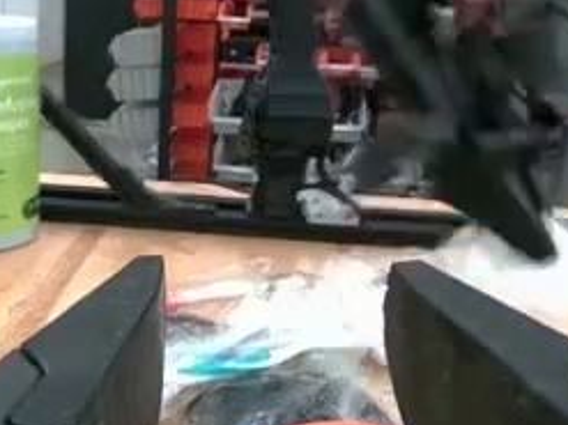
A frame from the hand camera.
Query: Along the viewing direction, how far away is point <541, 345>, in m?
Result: Roughly 0.080 metres
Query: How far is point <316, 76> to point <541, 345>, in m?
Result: Roughly 0.668 metres
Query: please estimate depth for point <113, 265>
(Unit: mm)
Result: Roughly 668 millimetres
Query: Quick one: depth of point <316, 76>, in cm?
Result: Roughly 73.2 centimetres
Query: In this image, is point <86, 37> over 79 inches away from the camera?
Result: Yep
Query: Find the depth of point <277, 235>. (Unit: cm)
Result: Roughly 77.6 centimetres
